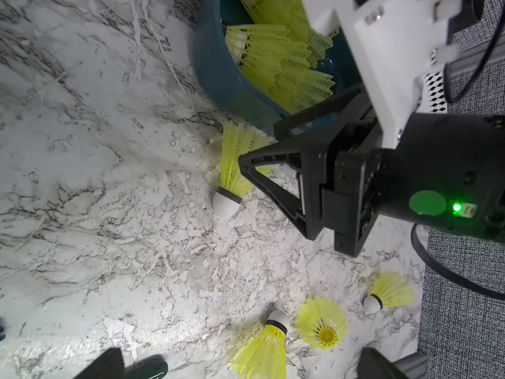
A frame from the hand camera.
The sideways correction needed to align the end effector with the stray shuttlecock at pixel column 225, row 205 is 0.9 centimeters left.
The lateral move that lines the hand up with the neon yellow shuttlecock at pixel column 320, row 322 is 11.5 centimeters right.
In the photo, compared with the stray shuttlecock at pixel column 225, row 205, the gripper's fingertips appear lower.
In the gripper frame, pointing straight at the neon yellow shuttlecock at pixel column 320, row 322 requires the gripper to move down.
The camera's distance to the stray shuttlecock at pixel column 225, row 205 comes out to 22.8 centimeters.
